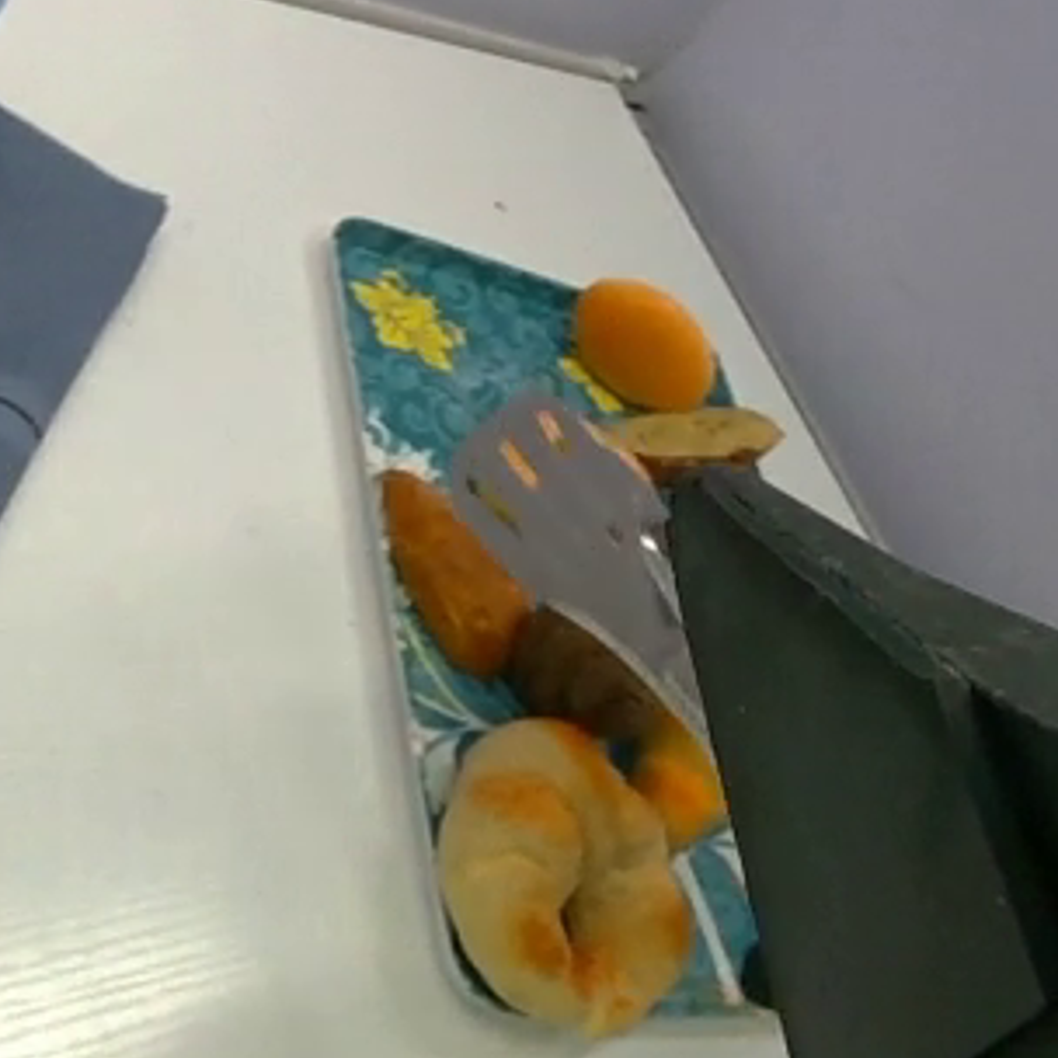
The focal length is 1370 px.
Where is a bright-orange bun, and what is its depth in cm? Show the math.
Location: (638, 335)
Opposite edges: (575, 344), (708, 344)
Size in the image = 708 − 575 = 133 px
True size ≈ 6.8 cm
Depth = focal length × true size / size in the image = 1370 × 6.8 / 133 = 70.0 cm
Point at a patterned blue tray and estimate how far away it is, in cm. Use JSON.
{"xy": [454, 328], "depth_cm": 69.2}
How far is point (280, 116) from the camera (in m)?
0.727
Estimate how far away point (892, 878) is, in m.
0.093
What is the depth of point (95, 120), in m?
0.645
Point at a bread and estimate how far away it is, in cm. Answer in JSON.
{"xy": [562, 892], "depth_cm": 46.6}
